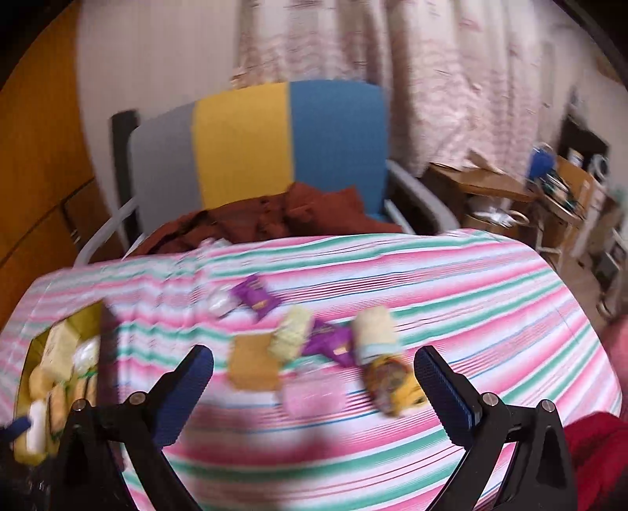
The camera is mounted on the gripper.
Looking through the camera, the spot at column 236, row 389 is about 10 in away.
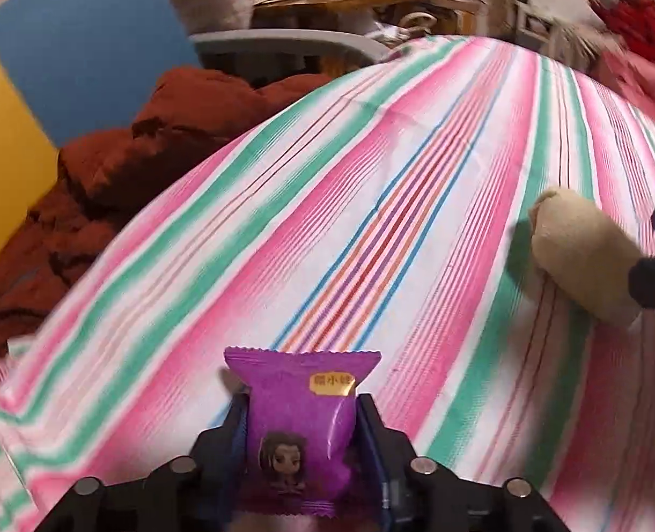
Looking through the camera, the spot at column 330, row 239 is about 7 in away.
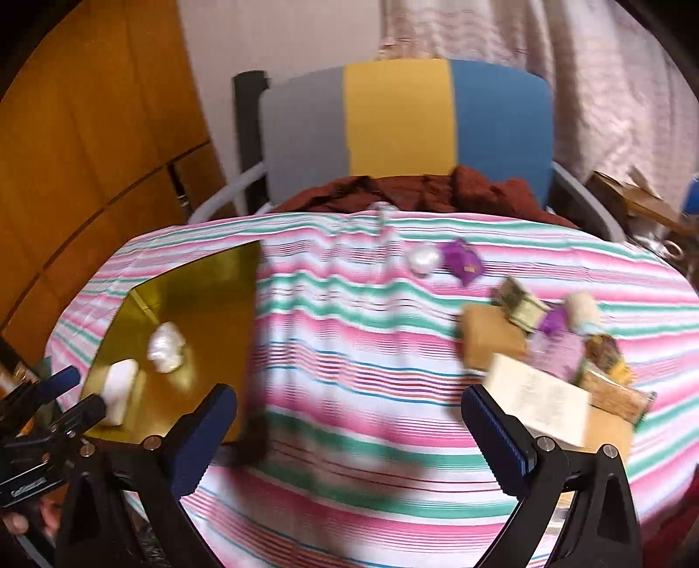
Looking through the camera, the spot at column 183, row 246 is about 21 in away.
